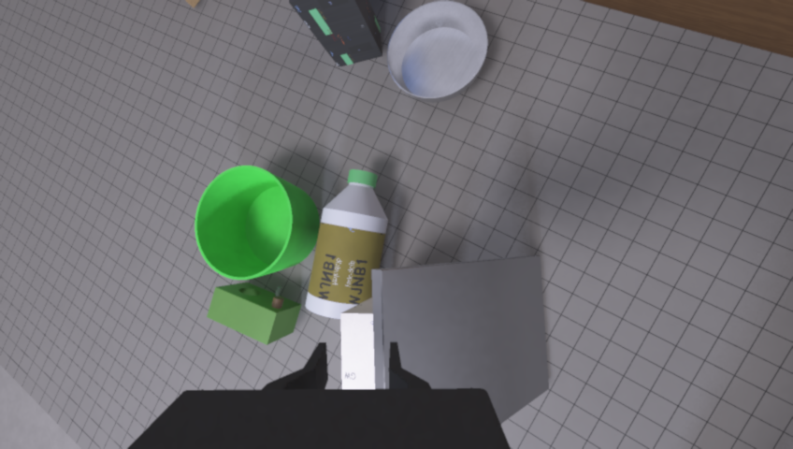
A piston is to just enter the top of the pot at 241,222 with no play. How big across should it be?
about 4.5 in
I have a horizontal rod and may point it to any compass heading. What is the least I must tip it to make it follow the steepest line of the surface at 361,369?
about 0 degrees
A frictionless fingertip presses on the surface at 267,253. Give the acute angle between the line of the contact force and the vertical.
about 0 degrees
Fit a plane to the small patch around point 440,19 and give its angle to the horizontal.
about 65 degrees
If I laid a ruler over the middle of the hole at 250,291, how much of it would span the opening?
about 1.0 in
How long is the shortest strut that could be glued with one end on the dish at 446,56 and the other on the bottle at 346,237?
about 3.6 in
